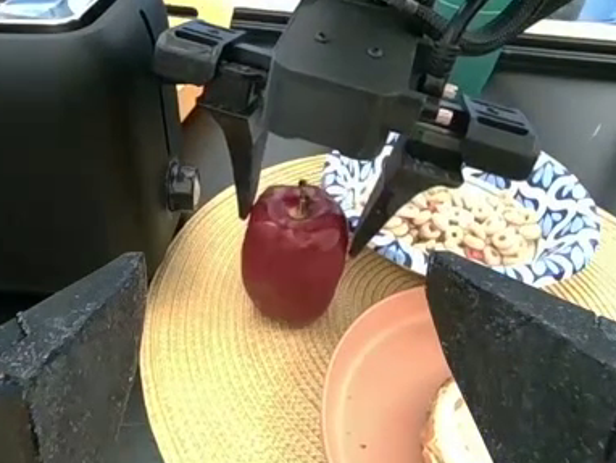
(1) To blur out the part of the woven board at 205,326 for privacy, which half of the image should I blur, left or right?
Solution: Left.
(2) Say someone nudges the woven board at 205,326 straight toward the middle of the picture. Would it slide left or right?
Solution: Right.
